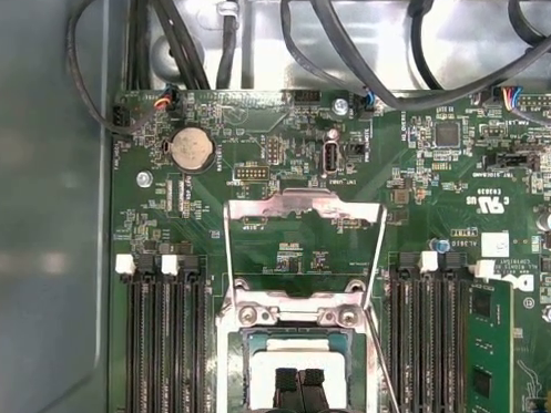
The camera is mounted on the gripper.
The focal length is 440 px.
- pixel (421, 60) camera depth: 0.217 m
- viewer distance to the cpu cover at (306, 207): 0.210 m
- pixel (144, 205) distance from lens: 0.212 m
- depth at pixel (176, 305): 0.206 m
- measured depth of pixel (92, 81): 0.198 m
